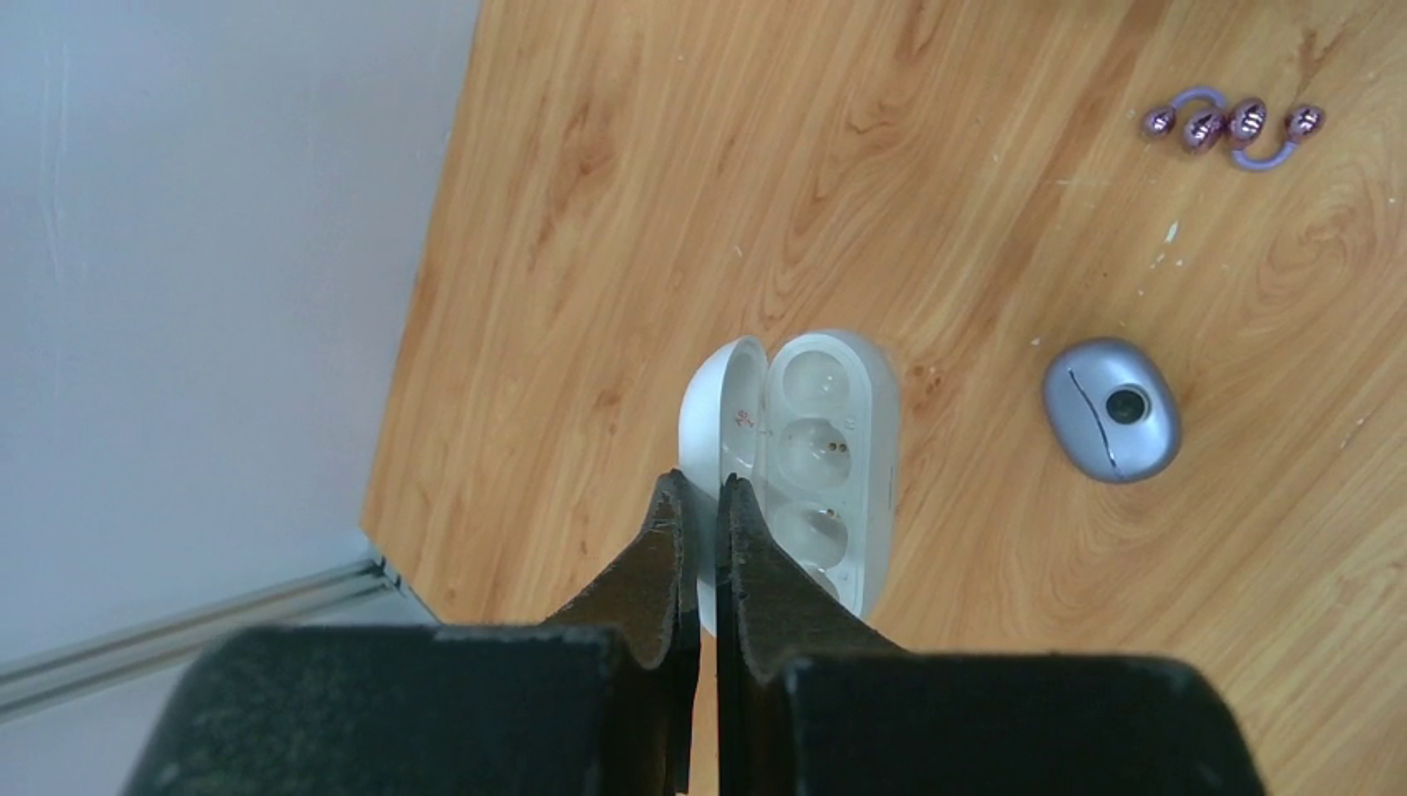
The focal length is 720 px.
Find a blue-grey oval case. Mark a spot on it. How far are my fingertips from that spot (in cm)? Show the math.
Where the fingertips would meet: at (709, 489), depth ≈ 14.9 cm
Blue-grey oval case: at (1110, 407), depth ≈ 29.7 cm
Forward = object depth − fingertip depth = 29.7 − 14.9 = 14.8 cm
Right of the fingertips ≈ 16.6 cm
Down from the fingertips ≈ -1.6 cm
Distance = √(forward² + right² + down²) = √(14.8² + 16.6² + (-1.6)²) = 22.3 cm
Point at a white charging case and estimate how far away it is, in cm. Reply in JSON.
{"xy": [788, 423], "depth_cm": 15.2}
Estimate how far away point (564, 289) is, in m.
0.514
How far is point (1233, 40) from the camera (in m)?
0.283
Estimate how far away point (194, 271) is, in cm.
48.7
